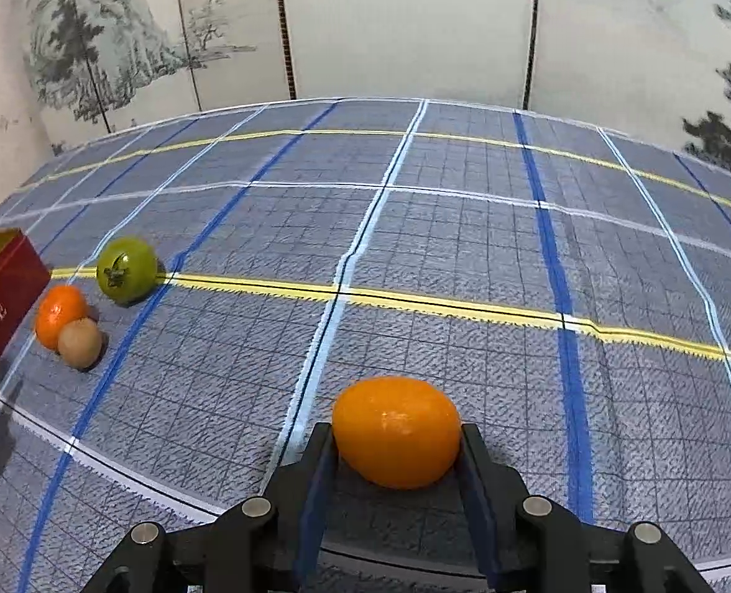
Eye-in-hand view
| more distant: the blue-grey checked cloth at pixel (460,262) or the small orange kumquat at pixel (398,431) | the blue-grey checked cloth |
| depth at the surface at (410,15) | 23.1 in |
| more distant of the surface at (551,75) / the surface at (666,485) | the surface at (551,75) |
